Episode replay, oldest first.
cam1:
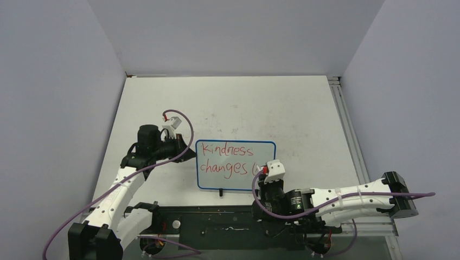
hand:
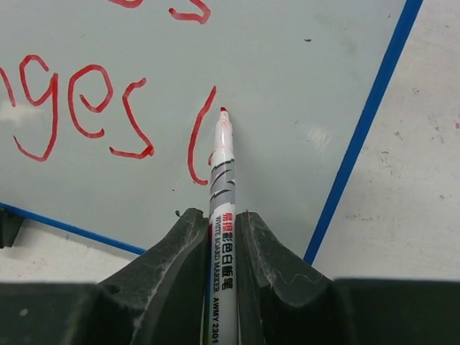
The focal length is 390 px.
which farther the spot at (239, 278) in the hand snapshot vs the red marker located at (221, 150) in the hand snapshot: The red marker located at (221, 150) in the hand snapshot
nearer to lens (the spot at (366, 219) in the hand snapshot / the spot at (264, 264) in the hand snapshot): The spot at (264, 264) in the hand snapshot
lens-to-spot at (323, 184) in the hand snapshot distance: 20 cm
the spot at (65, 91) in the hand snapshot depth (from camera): 21 cm
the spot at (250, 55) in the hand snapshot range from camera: 18 cm
